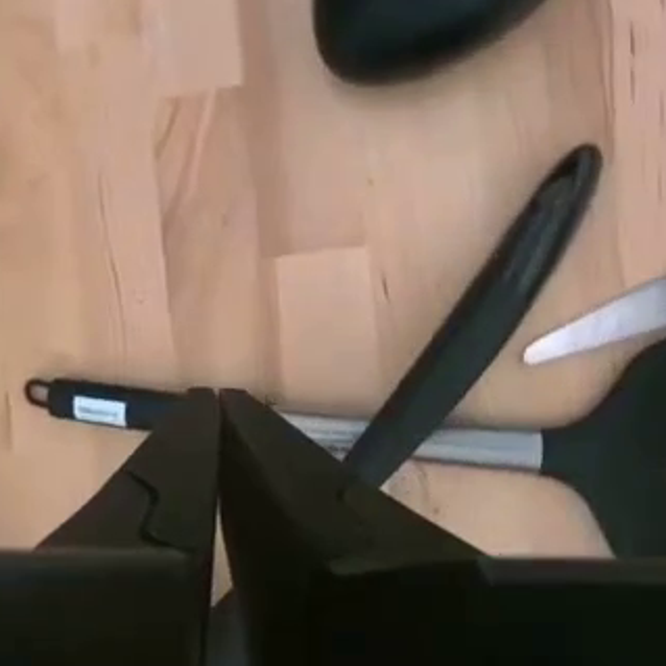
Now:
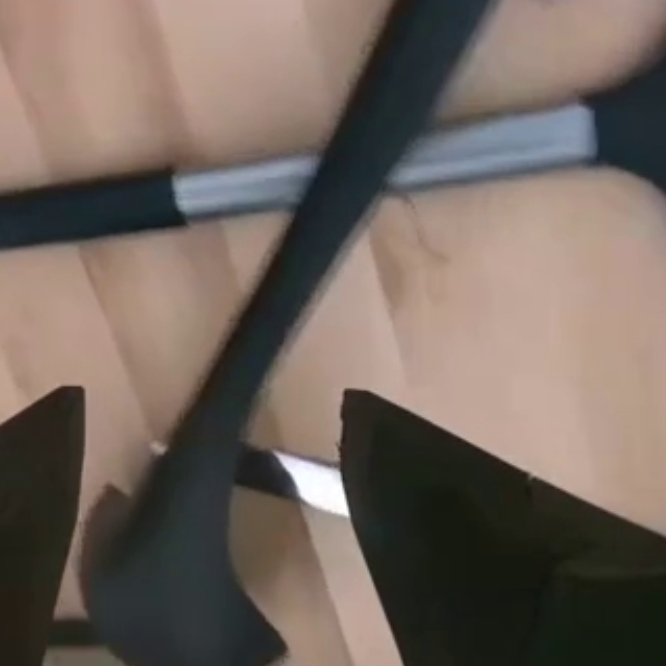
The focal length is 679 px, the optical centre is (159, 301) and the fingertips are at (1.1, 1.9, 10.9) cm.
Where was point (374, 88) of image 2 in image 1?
[410, 391]
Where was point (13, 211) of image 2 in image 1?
[150, 404]
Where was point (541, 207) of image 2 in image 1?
[507, 492]
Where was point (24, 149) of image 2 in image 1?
[165, 362]
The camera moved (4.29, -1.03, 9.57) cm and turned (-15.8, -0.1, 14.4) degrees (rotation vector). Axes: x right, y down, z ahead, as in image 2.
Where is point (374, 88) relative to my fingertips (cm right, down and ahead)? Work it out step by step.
Match in image 1: (410, 391)
Lens distortion: small
Corrected for the turn = (410, 391) rotated by (15.8, 0.1, -14.4) degrees = (406, 138)
Parallax in y = 138 - 88 = 50 px
Pixels from centre = 138 - 301 = -163 px
Depth = (focal length × move down - pixels from centre × move ahead) / parallax = (679 × (-1.03) - (-163) × 9.57) / 50 = (-699.37 - (-1559.91)) / 50 = 860.54 / 50 = 17.2 cm
Right of the camera = (x - centre x) × depth / focal length = (374 - 159) × 17.2 / 679 = 5.4 cm
Down from the camera = (y - centre y) × depth / focal length = (88 - 301) × 17.2 / 679 = -5.4 cm
From the fingertips = (right, down, depth) - fingertips = (5.4, -5.4, 17.2) - (1.1, 1.9, 10.9) = (4.3, -7.3, 6.3) cm
If I closed now, would that point be between the fingertips? no
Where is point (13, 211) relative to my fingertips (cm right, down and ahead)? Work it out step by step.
Match in image 1: (150, 404)
Lens distortion: small
Corrected for the turn = (150, 404) rotated by (15.8, 0.1, -14.4) degrees = (154, 216)
Parallax in x = 154 - 13 = 141 px
Pixels from centre = 154 - 159 = -5 px
Depth = (focal length × move right - pixels from centre × move ahead) / parallax = (679 × 4.29 - (-5) × 9.57) / 141 = (2912.91 - (-47.85)) / 141 = 2960.76 / 141 = 21.0 cm
Right of the camera = (x - centre x) × depth / focal length = (13 - 159) × 21.0 / 679 = -4.5 cm
Down from the camera = (y - centre y) × depth / focal length = (211 - 301) × 21.0 / 679 = -2.8 cm
From the fingertips = (right, down, depth) - fingertips = (-4.5, -2.8, 21.0) - (1.1, 1.9, 10.9) = (-5.6, -4.7, 10.1) cm
If I closed now, would that point be between the fingertips? no
